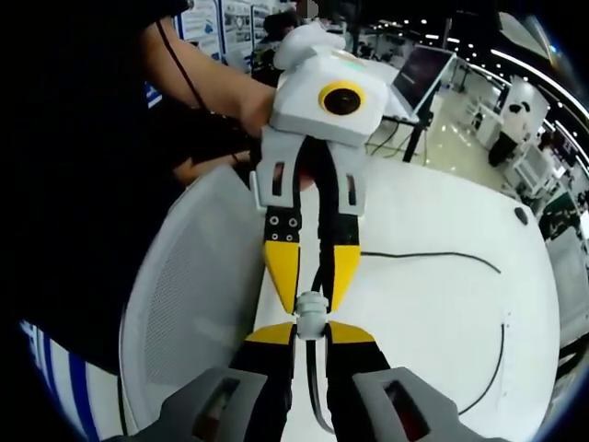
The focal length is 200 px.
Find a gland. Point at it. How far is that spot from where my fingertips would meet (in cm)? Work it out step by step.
Where the fingertips would meet: at (308, 317), depth ≈ 12.5 cm
Gland: at (312, 312), depth ≈ 11.6 cm
Forward = object depth − fingertip depth = 11.6 − 12.5 = -0.9 cm
Right of the fingertips ≈ 0.2 cm
Down from the fingertips ≈ -0.8 cm
Straight-line distance = √(forward² + right² + down²) = √((-0.9)² + 0.2² + (-0.8)²) = 1.2 cm
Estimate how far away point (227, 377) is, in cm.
4.7
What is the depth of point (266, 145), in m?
0.13
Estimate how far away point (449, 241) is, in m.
0.37
